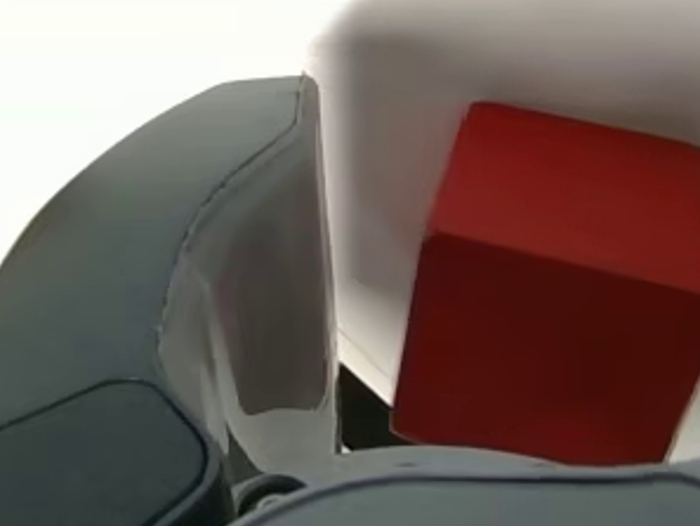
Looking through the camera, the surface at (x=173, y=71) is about 0.165 m away.
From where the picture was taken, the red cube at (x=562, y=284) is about 0.123 m away.
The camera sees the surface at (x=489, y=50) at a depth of 0.148 m.
